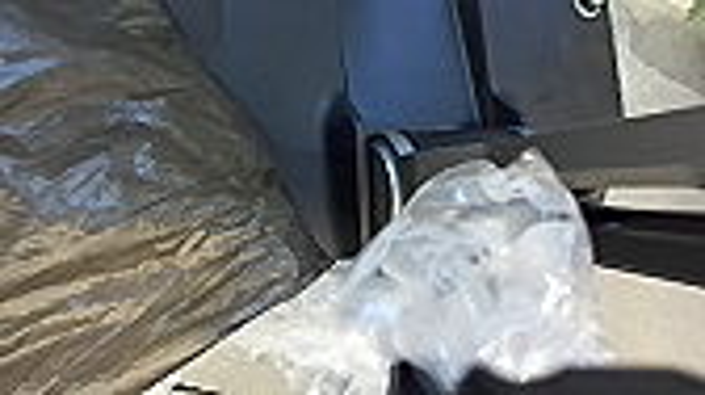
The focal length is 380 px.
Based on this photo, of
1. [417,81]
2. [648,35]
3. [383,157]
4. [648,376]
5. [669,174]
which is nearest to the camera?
[648,376]

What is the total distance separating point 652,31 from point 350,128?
4.064ft

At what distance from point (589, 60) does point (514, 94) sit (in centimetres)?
14.9

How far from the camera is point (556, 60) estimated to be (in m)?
0.53

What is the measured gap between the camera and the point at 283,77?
1.321ft

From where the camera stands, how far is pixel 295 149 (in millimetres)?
395

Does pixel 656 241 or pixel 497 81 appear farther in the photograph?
pixel 497 81

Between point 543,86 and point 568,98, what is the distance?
0.05 m

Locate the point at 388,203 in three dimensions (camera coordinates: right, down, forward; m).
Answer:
(0.029, 0.005, 0.314)

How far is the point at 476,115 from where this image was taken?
0.52 meters

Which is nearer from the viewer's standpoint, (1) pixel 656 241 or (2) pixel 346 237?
(1) pixel 656 241

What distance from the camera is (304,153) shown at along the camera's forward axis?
397 millimetres

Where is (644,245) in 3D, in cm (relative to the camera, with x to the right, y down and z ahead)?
(14.5, 2.4, 18.9)

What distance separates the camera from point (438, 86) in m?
0.51

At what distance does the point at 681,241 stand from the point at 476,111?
36.5 cm

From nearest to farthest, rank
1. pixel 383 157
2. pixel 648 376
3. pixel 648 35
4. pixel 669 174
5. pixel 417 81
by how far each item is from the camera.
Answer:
pixel 648 376 → pixel 669 174 → pixel 383 157 → pixel 417 81 → pixel 648 35

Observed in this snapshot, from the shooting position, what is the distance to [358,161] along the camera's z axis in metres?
0.40

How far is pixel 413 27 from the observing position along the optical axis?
50.6cm

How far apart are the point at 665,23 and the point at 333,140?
4.206 feet

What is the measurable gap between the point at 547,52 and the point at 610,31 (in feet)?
0.41

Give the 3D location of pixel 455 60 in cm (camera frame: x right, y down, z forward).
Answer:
(14.0, -18.7, 52.0)

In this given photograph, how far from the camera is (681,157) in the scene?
164mm

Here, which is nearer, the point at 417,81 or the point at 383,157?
the point at 383,157
